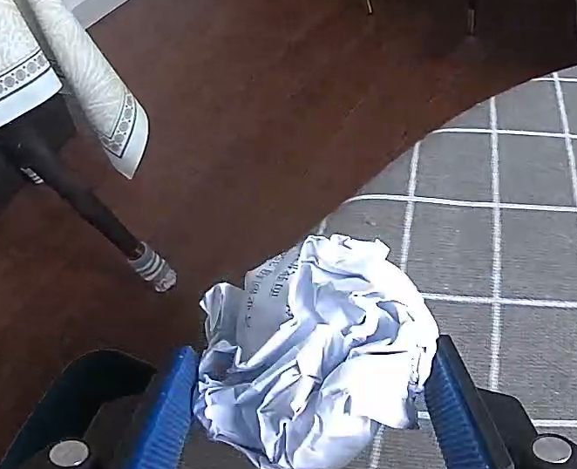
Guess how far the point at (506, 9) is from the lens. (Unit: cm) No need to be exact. around 122 centimeters
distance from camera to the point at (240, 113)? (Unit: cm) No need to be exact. around 117 centimeters
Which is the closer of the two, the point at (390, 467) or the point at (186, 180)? the point at (390, 467)
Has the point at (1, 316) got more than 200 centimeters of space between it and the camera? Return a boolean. false
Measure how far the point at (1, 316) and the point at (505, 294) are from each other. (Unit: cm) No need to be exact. around 102 centimeters
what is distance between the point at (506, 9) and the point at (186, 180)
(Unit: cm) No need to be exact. around 92 centimeters
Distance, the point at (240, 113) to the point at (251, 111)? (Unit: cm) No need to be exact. around 3 centimeters
